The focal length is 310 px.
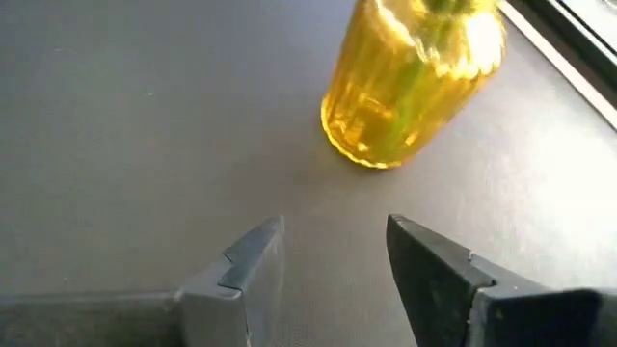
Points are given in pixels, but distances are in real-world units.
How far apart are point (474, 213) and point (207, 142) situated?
0.490 ft

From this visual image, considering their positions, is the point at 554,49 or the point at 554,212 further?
the point at 554,49

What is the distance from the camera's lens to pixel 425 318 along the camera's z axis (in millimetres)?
78

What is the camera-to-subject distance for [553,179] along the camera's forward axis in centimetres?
19.3

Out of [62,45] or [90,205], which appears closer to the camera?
[90,205]

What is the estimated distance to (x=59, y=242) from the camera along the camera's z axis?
13.0 centimetres

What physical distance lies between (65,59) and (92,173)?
0.241 ft

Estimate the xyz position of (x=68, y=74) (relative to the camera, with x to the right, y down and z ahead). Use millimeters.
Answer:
(-131, -53, 164)

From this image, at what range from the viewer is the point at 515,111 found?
21.3 cm

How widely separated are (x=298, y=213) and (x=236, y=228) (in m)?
0.030

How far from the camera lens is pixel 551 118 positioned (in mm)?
217

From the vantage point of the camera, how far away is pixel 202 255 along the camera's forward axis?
138 millimetres

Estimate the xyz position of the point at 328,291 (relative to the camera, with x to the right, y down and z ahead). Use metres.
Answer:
(0.006, 0.053, 0.141)

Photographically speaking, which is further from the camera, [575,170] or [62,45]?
[575,170]

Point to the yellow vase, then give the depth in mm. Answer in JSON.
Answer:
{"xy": [410, 88], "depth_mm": 118}

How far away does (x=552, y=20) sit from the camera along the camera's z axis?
251 millimetres

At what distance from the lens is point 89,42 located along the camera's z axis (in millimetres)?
175

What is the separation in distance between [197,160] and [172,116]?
1.18 inches
